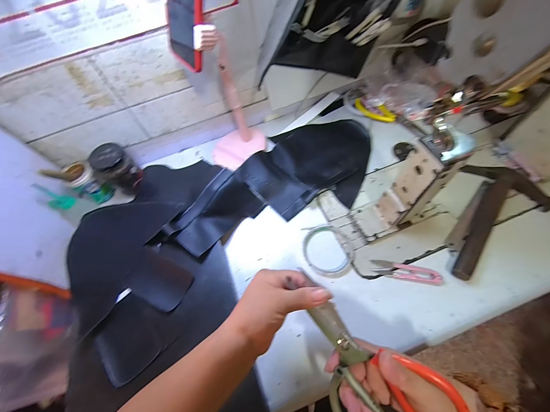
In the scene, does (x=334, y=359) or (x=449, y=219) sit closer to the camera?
(x=334, y=359)

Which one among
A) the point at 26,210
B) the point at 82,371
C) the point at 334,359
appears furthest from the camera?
the point at 26,210

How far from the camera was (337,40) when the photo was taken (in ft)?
1.505

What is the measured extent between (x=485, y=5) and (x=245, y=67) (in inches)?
15.25

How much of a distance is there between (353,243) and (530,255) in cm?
27.7

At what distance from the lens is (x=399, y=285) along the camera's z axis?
0.377 meters

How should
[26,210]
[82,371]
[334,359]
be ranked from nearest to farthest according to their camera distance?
1. [334,359]
2. [82,371]
3. [26,210]

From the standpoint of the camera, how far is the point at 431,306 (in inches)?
14.16

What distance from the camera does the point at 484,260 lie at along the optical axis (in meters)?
0.377

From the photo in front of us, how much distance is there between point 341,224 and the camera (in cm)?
43.4

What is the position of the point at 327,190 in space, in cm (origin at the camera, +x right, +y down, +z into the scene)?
(10.2, -3.1, 47.1)

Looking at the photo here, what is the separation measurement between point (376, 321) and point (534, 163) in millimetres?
409

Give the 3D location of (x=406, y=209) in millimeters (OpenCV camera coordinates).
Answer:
(199, 5, 362)

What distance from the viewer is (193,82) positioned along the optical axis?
1.513 feet

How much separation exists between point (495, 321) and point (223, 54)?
1.343m

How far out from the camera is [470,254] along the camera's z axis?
1.242ft

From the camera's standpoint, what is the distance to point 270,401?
32.7 centimetres

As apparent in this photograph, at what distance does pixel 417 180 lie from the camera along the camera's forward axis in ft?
1.046

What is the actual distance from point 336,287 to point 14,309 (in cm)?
48.2

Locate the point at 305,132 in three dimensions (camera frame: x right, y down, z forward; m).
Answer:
(0.070, -0.171, 0.554)

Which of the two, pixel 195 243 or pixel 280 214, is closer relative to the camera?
pixel 195 243

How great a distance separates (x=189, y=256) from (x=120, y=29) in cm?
36.8

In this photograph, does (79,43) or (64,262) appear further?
(64,262)
